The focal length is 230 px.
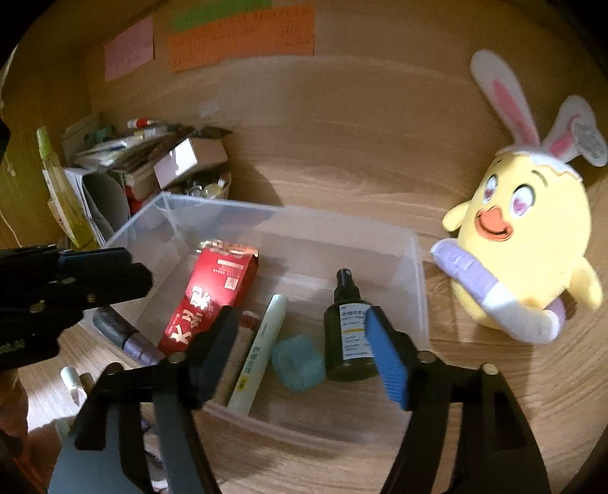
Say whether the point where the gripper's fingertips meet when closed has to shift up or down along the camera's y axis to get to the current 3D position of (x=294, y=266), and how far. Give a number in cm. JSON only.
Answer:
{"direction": "up", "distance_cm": 2.4}

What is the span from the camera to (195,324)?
18.3 cm

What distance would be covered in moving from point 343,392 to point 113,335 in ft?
0.619

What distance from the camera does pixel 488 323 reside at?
15.3cm

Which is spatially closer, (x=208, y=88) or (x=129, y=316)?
(x=129, y=316)

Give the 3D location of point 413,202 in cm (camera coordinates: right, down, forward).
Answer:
(14.3, -6.4, 26.6)

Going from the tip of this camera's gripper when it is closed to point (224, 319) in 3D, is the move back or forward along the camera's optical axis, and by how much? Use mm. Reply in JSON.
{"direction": "back", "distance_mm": 28}

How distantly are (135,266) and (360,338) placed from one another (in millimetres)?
141

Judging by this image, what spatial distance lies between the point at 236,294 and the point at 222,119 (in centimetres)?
22.6

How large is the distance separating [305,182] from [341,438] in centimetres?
27.8

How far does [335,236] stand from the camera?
19.7 cm

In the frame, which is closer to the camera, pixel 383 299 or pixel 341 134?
pixel 383 299

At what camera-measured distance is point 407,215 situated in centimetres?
27.9

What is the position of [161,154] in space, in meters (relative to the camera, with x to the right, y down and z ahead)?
(-0.162, -0.116, 0.224)

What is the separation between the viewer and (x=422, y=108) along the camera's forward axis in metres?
0.190

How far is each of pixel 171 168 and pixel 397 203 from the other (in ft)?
0.922

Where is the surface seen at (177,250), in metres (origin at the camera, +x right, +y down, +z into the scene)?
(-0.143, -0.003, 0.250)

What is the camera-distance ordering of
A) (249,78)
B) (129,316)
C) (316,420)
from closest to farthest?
(316,420)
(129,316)
(249,78)

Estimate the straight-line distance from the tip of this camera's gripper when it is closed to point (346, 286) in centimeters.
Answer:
6.9

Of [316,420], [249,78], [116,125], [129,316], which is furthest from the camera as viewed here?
[116,125]

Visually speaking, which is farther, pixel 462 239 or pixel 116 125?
pixel 116 125

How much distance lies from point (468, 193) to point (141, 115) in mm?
496

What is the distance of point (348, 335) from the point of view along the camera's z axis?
0.478ft

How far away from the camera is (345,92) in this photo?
0.206m

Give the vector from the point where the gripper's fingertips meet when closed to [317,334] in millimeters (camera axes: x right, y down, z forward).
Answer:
(14, 33, 62)

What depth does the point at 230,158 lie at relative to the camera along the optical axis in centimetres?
29.7

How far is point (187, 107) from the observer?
25.6cm
